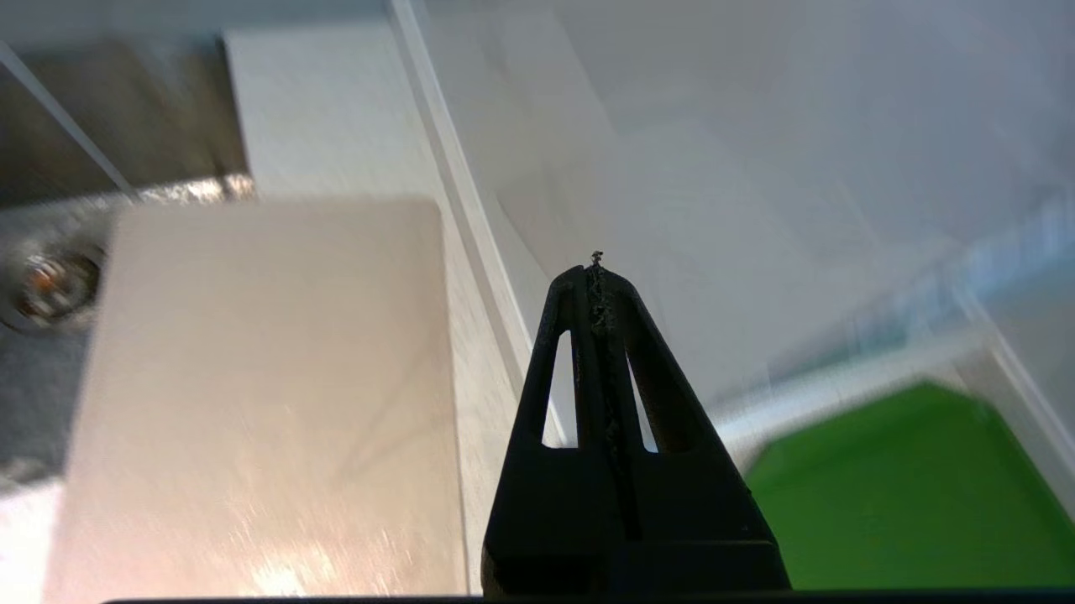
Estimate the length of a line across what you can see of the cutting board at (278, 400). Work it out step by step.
True span ≈ 25.8 cm
Edges: (79, 406), (451, 396)
Apparent span = √((451 - 79)² + (406 - 396)²) = 372 px
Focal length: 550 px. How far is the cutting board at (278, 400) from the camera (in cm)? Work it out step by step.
Distance = focal length × true span / apparent span = 550 × 25.8 / 372 = 38.1 cm
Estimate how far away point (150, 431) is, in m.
0.378
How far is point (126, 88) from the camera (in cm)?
55.6
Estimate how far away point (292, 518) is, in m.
0.371
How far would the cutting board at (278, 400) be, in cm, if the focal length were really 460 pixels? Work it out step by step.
Distance = focal length × true span / apparent span = 460 × 25.8 / 372 = 31.9 cm
